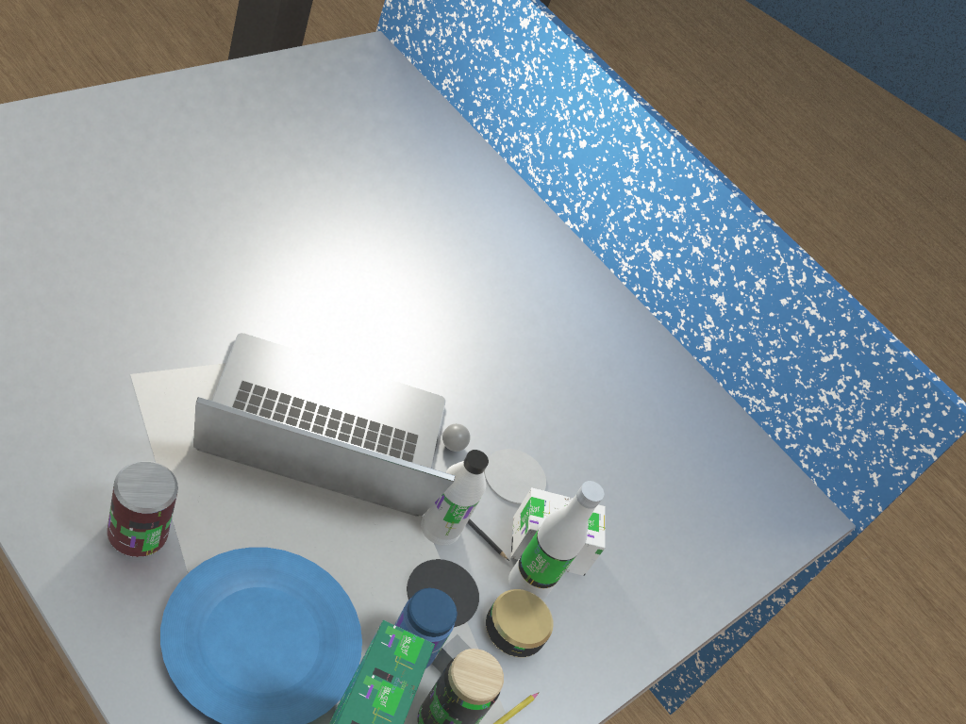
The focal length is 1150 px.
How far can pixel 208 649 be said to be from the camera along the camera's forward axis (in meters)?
1.373

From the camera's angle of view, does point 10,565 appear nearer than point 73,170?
Yes

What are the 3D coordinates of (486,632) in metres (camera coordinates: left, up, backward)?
(-0.004, -0.355, -1.514)

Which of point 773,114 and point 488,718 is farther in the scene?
point 773,114

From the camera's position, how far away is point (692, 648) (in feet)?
5.253

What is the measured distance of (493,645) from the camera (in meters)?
1.505

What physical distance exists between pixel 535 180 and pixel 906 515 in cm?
147.8

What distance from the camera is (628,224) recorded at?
2.001 meters

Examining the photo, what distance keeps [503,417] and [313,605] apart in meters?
0.455

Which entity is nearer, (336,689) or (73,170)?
(336,689)

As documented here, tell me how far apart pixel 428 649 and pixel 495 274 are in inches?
34.52

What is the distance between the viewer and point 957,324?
3575 mm

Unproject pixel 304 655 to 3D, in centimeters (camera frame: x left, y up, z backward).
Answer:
(21.8, -35.9, -140.7)

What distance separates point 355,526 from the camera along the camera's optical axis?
5.097 feet

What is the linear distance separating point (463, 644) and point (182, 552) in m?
0.371

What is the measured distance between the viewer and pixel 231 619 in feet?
4.617

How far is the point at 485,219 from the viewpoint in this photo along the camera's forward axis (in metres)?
2.052
